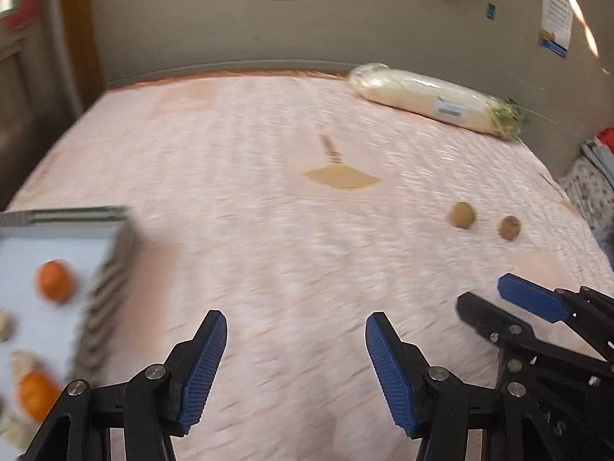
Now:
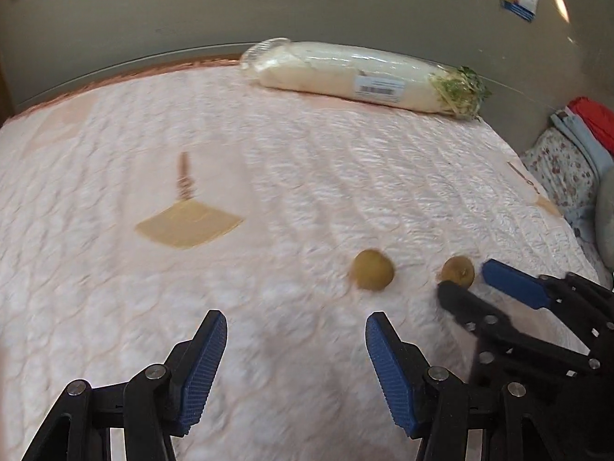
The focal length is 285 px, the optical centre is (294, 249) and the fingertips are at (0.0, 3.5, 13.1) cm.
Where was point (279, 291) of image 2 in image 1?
[410, 220]
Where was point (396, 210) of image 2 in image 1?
[469, 190]
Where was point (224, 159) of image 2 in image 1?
[355, 143]
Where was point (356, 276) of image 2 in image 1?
[452, 219]
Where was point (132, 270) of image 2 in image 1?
[310, 197]
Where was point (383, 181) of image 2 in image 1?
[458, 172]
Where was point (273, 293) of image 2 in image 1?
[408, 221]
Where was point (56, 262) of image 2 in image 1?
[232, 188]
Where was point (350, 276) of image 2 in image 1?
[448, 218]
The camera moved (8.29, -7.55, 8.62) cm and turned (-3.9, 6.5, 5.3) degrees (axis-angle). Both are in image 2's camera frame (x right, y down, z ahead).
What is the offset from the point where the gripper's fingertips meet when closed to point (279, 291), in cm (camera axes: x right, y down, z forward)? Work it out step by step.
Match in image 1: (410, 220)
Lens distortion: small
Corrected for the turn = (410, 220) rotated by (3.9, -6.5, -5.3) degrees = (371, 193)
Disparity in y = 193 - 291 = -98 px
Pixels from centre = 193 - 249 = -56 px
Depth = (focal length · move down - pixels from centre · move ahead) / disparity = (285 · (-7.55) - (-56) · 8.62) / (-98) = (-2151.75 - (-482.72)) / (-98) = -1669.03 / (-98) = 17.0 cm
Right of the camera = (x - centre x) · depth / focal length = (279 - 294) · 17.0 / 285 = -0.9 cm
Down from the camera = (y - centre y) · depth / focal length = (291 - 249) · 17.0 / 285 = 2.5 cm
Offset = (right, down, depth) - fingertips = (-0.9, 2.5, 17.0) - (0.0, 3.5, 13.1) = (-0.9, -1.0, 3.9) cm
Between the fingers? no
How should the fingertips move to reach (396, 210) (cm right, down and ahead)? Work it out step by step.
Match in image 1: (469, 190)
Lens distortion: too large to triangulate
Depth by eye ≈ 21.0 cm
Right of the camera ≈ 7.9 cm
Down from the camera ≈ -3.0 cm
Offset = (right, down, depth) - fingertips = (7.9, -3.0, 21.0) - (0.0, 3.5, 13.1) = (7.9, -6.5, 7.9) cm
Between the fingers? no
